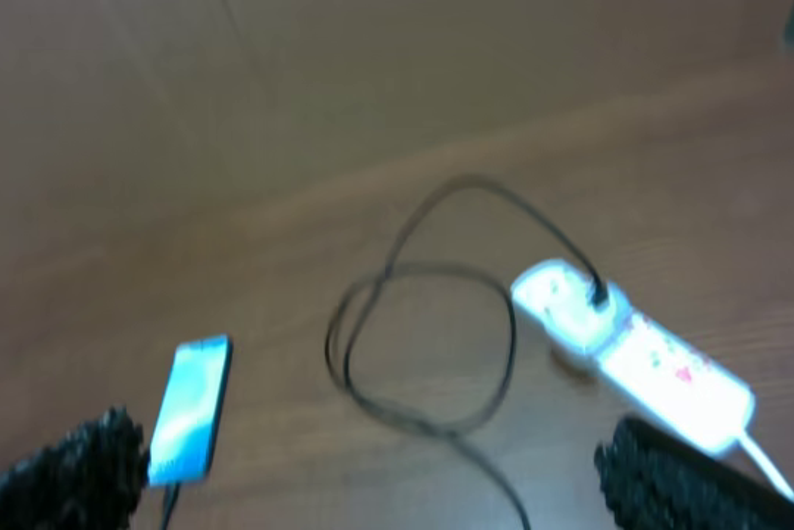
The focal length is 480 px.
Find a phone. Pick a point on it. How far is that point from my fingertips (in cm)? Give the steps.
Where the fingertips would meet: pixel (379, 438), depth ≈ 9.5 cm
Phone: pixel (190, 410), depth ≈ 51.4 cm
Ahead = object depth - fingertip depth = 51.4 - 9.5 = 41.9 cm
Right of the fingertips ≈ -20.6 cm
Down from the fingertips ≈ 12.4 cm
Straight-line distance = sqrt(ahead^2 + right^2 + down^2) = sqrt(41.9^2 + (-20.6)^2 + 12.4^2) = 48.3 cm
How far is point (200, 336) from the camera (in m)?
0.594
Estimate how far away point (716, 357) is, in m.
0.399
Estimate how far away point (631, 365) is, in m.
0.389
